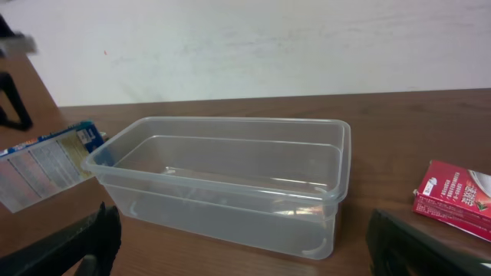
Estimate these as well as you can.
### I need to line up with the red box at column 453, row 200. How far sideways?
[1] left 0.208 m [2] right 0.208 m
2

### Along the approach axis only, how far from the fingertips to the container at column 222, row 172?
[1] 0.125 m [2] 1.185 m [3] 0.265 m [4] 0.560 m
3

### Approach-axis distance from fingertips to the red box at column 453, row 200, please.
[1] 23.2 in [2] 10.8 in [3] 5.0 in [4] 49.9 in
3

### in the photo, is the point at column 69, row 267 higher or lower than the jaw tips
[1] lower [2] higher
1

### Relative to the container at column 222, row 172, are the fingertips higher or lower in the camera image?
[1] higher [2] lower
2

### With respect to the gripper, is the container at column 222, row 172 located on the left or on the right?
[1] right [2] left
2

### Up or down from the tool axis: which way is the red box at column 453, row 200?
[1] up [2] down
2

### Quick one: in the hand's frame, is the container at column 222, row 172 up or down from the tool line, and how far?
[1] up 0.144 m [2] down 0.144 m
2

